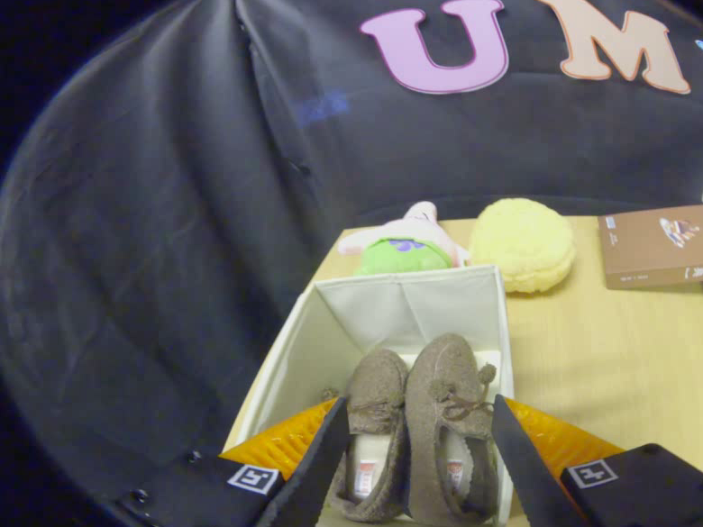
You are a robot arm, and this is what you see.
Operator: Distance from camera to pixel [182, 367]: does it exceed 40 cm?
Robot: yes
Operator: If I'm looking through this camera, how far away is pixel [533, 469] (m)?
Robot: It's about 0.058 m away.
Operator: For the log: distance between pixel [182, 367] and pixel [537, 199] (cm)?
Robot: My estimate is 96.2 cm.
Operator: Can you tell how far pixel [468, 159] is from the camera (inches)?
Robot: I'd say 24.4 in.
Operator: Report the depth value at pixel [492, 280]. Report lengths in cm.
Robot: It's roughly 23.9 cm from the lens.
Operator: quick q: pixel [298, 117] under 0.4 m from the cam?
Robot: no
